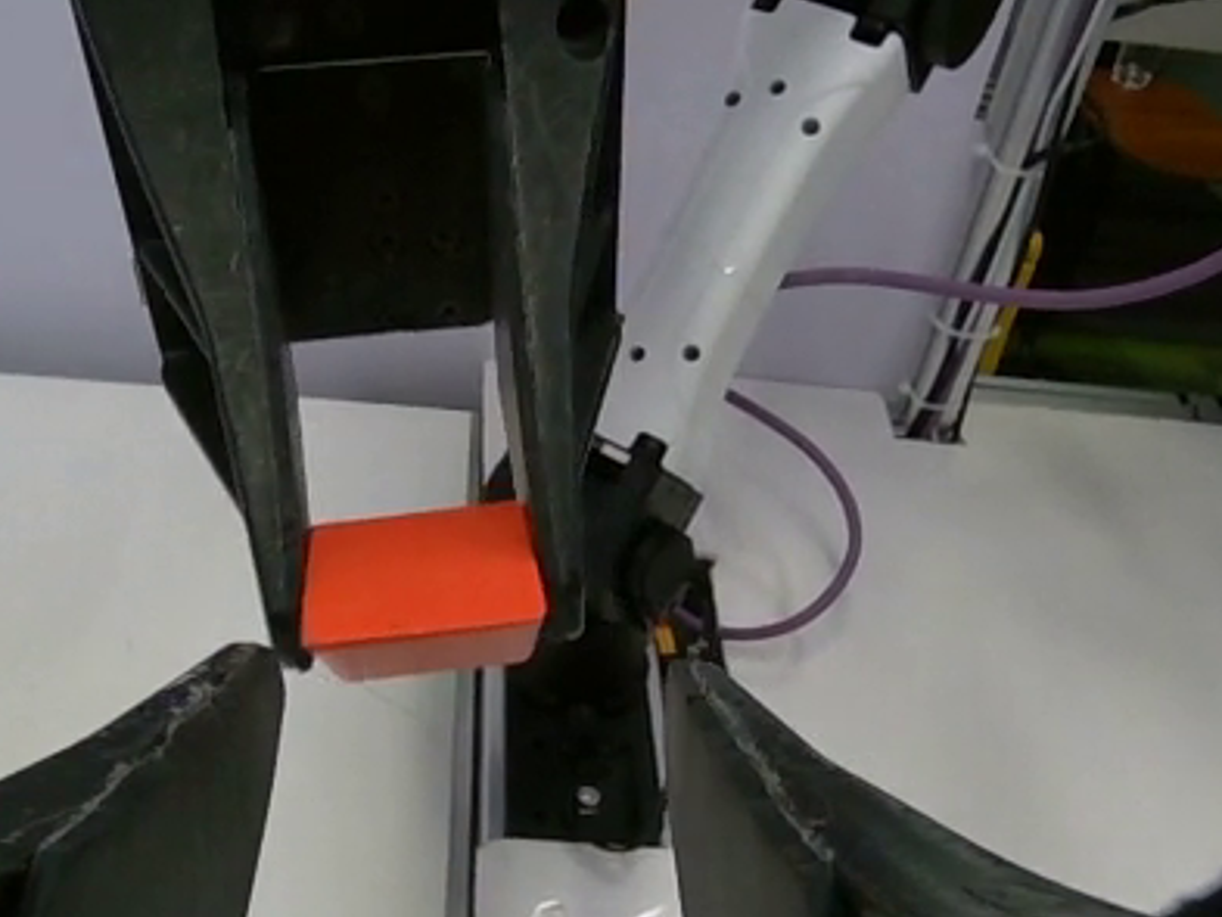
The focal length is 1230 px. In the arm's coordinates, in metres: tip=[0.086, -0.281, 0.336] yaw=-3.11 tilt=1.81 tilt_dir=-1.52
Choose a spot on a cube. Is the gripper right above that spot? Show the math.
Cube: pixel (424, 592)
Spot straight below the gripper: (463, 685)
Gap right in the picture ≈ -0.006 m
Gap up in the picture ≈ 0.009 m
Picture right, in the arm's axes = (cos(yaw), sin(yaw)) = (cos(-3.11), sin(-3.11)) = (-1.000, -0.032)
Picture up, in the arm's axes = (-sin(yaw), cos(yaw)) = (0.032, -1.000)
Move = gap right · picture right + gap up · picture up = -0.006 · (-1.000, -0.032) + 0.009 · (0.032, -1.000) = (0.006, -0.009) m
Target = tip + move = (0.086, -0.281) + (0.006, -0.009) = (0.092, -0.290) m
Length of the move = √(0.006² + (-0.009)²) = 0.011 m
Lined up (within 0.02 m)? 0.011 < 0.02, so yes
